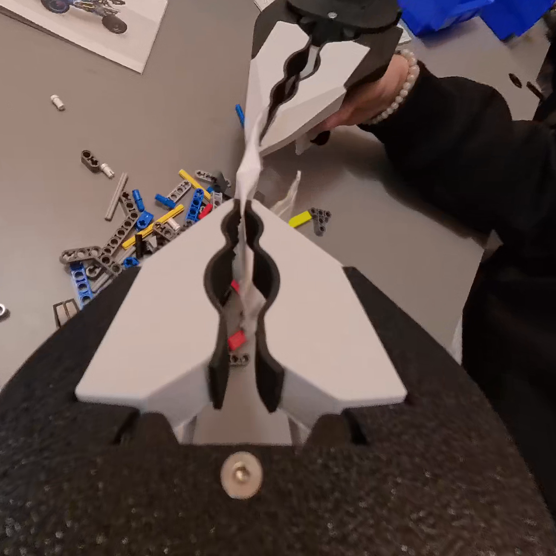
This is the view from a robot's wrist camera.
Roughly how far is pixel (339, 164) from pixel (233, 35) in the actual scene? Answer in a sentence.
The direct distance between pixel (339, 164) and pixel (233, 35) works out to 0.177 metres.
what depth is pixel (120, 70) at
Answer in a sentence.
The photo places pixel (120, 70) at a depth of 0.257 metres.
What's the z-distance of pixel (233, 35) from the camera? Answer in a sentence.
Looking through the camera, pixel (233, 35) is about 0.332 metres away.
